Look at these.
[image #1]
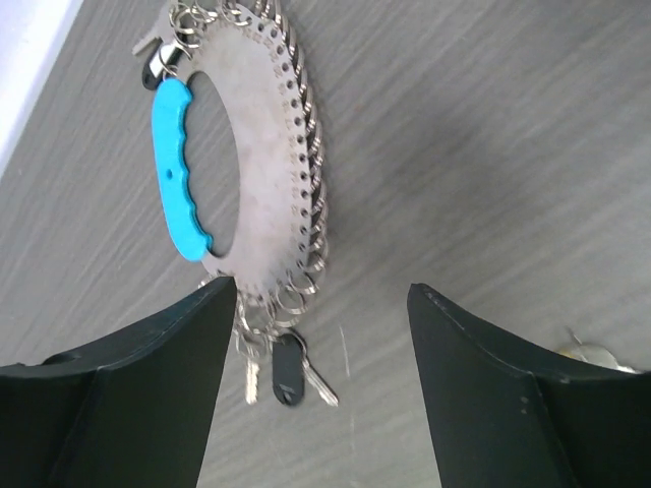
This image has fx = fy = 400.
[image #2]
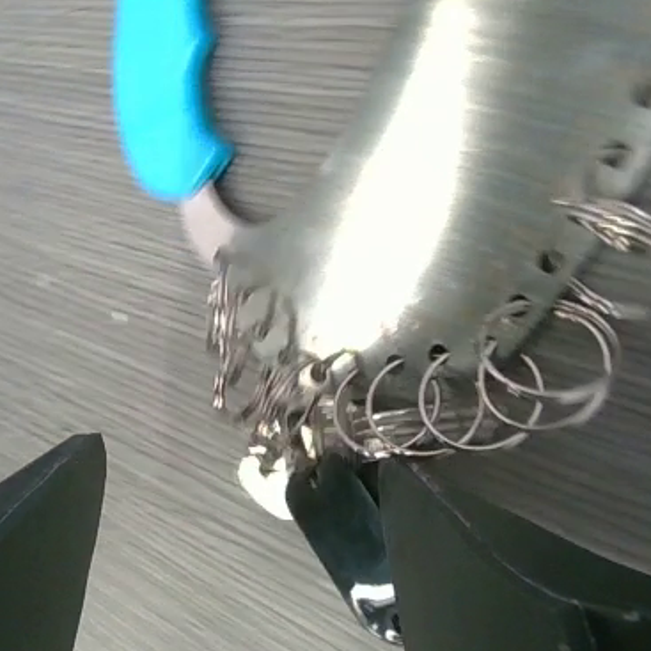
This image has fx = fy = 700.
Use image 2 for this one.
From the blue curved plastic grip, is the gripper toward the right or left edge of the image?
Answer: Right
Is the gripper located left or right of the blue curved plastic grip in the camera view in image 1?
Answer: Right
